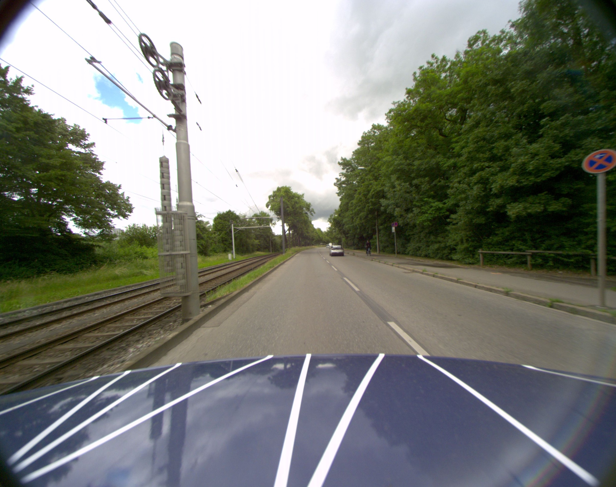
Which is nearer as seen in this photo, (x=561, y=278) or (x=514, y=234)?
(x=561, y=278)

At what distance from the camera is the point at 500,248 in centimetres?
1049

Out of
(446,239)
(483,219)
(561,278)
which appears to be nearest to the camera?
(561,278)

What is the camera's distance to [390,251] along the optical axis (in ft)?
84.2

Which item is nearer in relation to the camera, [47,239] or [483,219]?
[483,219]

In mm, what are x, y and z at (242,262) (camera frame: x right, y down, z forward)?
(-10853, 2684, 35294)

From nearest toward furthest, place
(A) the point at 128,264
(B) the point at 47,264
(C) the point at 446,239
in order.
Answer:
(C) the point at 446,239, (B) the point at 47,264, (A) the point at 128,264

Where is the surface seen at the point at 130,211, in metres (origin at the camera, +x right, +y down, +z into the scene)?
(-17.30, -3.28, 20.94)

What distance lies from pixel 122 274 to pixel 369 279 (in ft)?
56.7

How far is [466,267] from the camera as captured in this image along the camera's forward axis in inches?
451

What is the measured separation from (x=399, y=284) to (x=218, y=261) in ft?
100

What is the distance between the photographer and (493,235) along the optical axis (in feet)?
37.9

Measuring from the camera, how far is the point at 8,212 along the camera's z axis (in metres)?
13.2

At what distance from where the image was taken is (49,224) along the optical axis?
13.2 meters

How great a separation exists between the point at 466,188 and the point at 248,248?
2161 inches

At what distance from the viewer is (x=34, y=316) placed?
8.11 m

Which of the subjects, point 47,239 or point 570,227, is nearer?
point 570,227

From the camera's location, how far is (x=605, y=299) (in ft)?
17.8

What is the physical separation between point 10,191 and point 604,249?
1119 inches

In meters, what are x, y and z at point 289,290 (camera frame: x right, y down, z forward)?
(-0.75, 1.68, 8.22)

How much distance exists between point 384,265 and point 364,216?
7441 mm

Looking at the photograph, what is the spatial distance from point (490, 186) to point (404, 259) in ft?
33.6

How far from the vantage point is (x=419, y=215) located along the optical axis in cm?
1602
